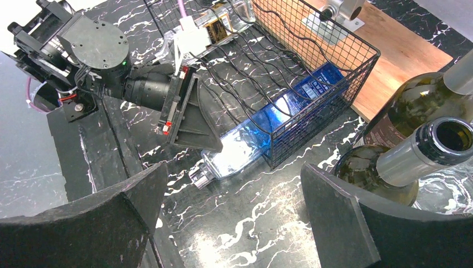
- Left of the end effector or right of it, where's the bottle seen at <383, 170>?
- right
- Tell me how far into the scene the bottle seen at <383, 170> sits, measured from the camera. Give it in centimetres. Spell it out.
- nineteen centimetres
